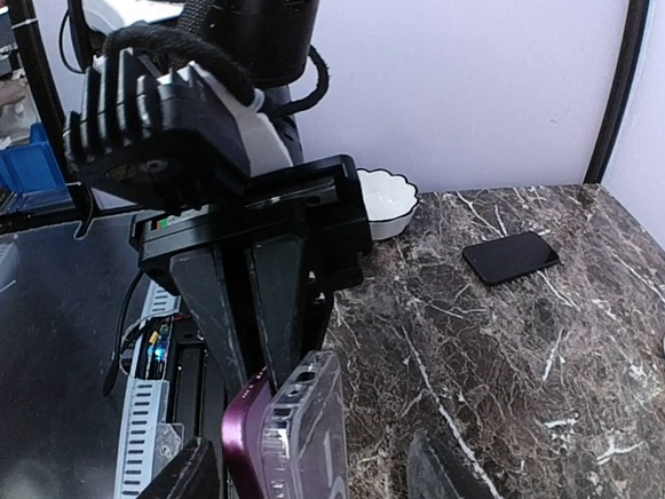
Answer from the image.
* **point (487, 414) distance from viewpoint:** 34.7 centimetres
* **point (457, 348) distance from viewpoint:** 41.0 centimetres
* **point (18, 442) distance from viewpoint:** 29.6 centimetres
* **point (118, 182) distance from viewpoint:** 8.7 centimetres
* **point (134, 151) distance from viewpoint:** 7.5 centimetres
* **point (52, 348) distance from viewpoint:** 39.6 centimetres
